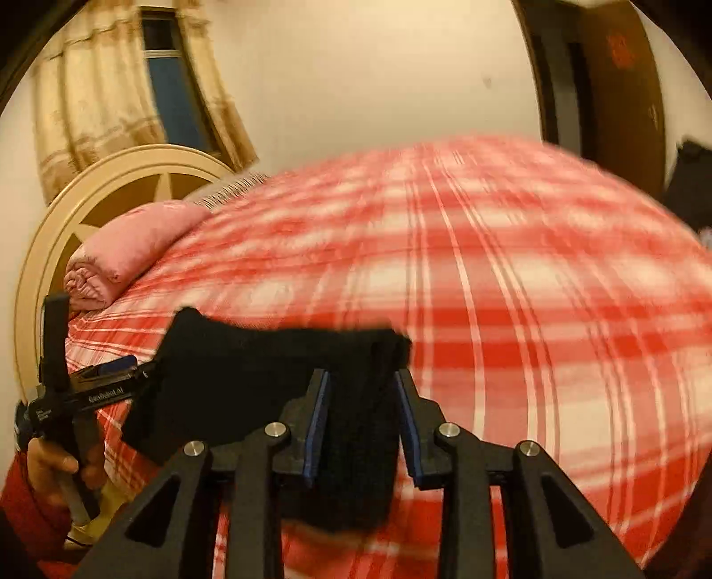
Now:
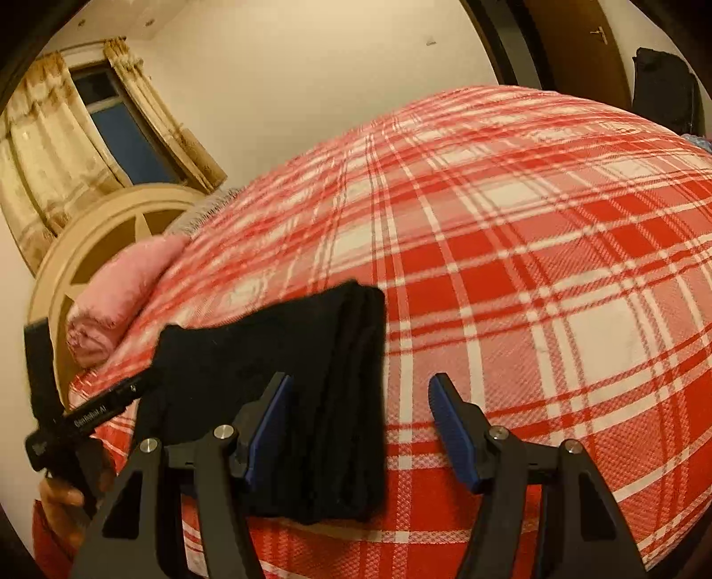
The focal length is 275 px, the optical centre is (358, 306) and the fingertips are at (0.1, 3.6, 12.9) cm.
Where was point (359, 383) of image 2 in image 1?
[386, 426]
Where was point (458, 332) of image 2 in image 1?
[470, 392]
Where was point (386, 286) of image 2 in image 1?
[415, 332]
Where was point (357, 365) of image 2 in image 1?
[385, 409]
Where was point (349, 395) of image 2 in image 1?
[378, 427]
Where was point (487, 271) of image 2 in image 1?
[503, 343]
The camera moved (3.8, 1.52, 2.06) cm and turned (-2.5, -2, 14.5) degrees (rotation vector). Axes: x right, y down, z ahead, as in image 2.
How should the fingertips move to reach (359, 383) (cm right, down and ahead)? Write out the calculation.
Same point in image 1: (386, 426)
Lens distortion: small
With the camera's turn undone = (386, 426) rotated by (2.5, 2, -14.5) degrees = (422, 401)
Disparity in x = 422 - 359 = 63 px
Pixels from centre = 422 - 358 = 64 px
Depth = (focal length * move right - pixels from centre * move ahead) / disparity = (275 * 3.8 - 64 * 2.06) / 63 = (1045 - 131.84) / 63 = 913.16 / 63 = 14.5 cm
Right of the camera: about 0.1 cm
Down from the camera: about 4.2 cm
From the fingertips = (right, down, depth) - fingertips = (0.1, 4.2, 14.5) - (0.1, 3.6, 12.9) = (0.0, 0.6, 1.6) cm
Between the fingers? maybe
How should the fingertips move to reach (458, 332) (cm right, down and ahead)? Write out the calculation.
Same point in image 1: (470, 392)
Lens distortion: too large to triangulate
Depth by eye: about 15.5 cm
Right of the camera: about 5.9 cm
Down from the camera: about 1.5 cm
From the fingertips = (right, down, depth) - fingertips = (5.9, 1.5, 15.5) - (0.1, 3.6, 12.9) = (5.8, -2.1, 2.6) cm
Between the fingers? no
